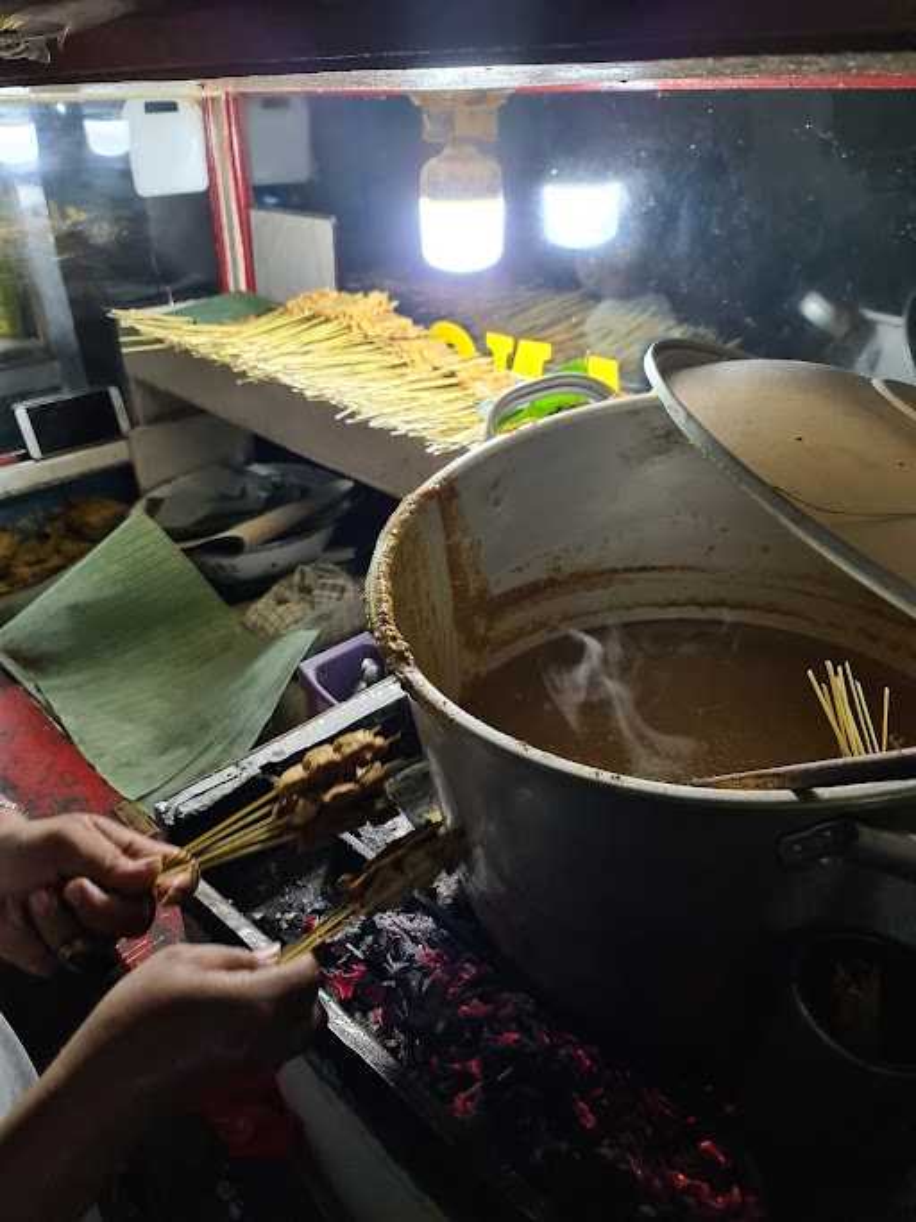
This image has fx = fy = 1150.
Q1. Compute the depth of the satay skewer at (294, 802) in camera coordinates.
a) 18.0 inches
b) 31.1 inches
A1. b

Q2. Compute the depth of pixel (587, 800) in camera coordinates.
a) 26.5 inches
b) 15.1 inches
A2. a

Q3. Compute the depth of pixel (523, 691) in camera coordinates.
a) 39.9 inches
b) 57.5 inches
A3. a

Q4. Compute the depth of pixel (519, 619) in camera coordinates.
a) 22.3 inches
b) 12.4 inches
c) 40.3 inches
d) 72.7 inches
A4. c

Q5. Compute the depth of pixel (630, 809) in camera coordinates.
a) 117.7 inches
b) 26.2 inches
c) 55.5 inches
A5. b

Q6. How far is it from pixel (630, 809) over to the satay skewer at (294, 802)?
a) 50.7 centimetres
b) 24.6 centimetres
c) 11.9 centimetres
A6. b

